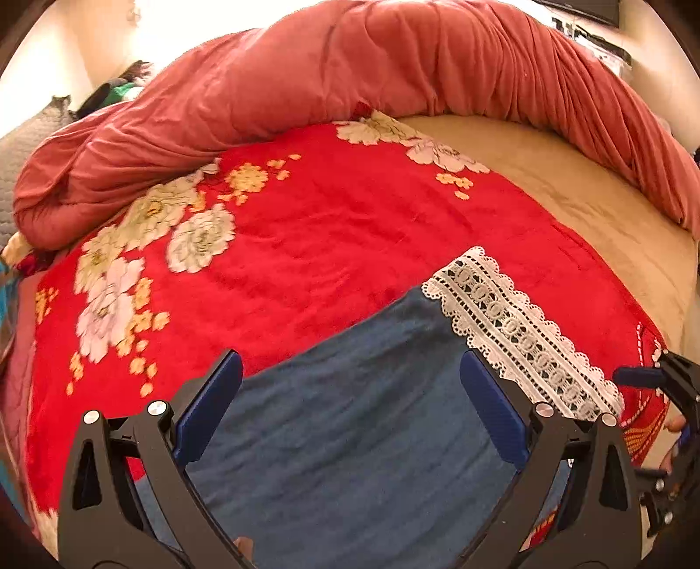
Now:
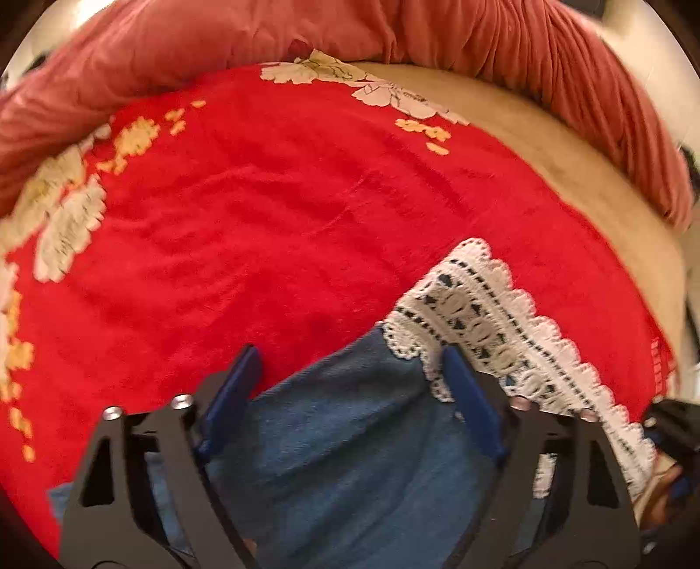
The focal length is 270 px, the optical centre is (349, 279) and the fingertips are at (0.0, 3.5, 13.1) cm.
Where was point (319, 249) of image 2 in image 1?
[391, 258]
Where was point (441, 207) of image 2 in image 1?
[460, 232]
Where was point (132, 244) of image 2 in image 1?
[266, 252]
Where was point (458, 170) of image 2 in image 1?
[474, 208]
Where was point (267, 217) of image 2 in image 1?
[359, 239]
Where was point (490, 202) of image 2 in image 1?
[493, 228]
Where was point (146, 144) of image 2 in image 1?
[260, 185]
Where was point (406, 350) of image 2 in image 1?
[433, 295]
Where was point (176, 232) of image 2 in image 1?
[298, 246]
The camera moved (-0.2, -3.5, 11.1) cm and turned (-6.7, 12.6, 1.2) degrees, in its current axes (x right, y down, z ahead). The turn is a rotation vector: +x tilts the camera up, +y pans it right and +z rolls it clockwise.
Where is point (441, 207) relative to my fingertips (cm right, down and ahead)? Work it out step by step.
Match in image 1: (460, 232)
Lens distortion: too large to triangulate
Estimated depth ~ 15.3 cm
Right of the camera ~ 5.6 cm
Down from the camera ~ -4.4 cm
Offset = (right, down, depth) - fingertips = (5.6, -4.4, 15.3) - (0.0, 3.5, 13.1) = (5.6, -7.9, 2.2) cm
Between the fingers? no
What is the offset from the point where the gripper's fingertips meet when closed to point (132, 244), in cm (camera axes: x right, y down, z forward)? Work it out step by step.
Match in image 1: (266, 252)
Lens distortion: too large to triangulate
Estimated depth ~ 13.8 cm
Right of the camera ~ -14.7 cm
Down from the camera ~ -2.3 cm
Offset = (right, down, depth) - fingertips = (-14.7, -2.3, 13.8) - (0.0, 3.5, 13.1) = (-14.7, -5.8, 0.7) cm
Between the fingers? no
